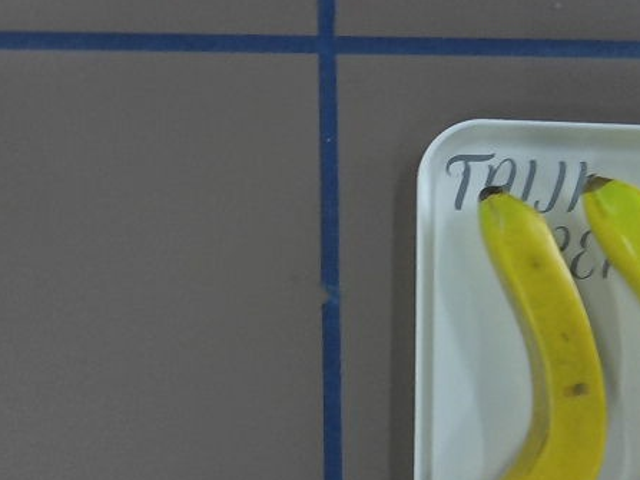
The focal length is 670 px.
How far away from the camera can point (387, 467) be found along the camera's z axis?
363 mm

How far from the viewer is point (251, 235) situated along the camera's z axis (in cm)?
35.9

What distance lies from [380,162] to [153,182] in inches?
4.79

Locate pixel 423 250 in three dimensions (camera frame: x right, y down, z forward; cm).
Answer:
(5.5, 0.5, 35.3)

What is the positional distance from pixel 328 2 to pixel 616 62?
163mm

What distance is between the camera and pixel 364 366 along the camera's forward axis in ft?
1.187

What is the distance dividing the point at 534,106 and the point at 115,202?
0.766 feet

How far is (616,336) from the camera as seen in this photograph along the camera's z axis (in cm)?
36.7

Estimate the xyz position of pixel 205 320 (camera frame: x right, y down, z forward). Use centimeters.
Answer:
(-6.1, 4.3, 35.9)

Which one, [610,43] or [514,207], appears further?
[610,43]

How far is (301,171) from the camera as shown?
35.9cm

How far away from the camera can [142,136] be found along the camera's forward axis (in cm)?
35.7

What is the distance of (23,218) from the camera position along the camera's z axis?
0.356 m

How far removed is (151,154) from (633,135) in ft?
0.858

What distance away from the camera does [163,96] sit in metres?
0.357

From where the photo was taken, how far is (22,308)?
356mm

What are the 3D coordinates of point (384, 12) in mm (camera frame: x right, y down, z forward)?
(35, -124, 359)

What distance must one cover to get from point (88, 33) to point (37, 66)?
0.031 meters

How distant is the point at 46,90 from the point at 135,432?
0.187 meters

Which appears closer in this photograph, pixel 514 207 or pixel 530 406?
pixel 514 207
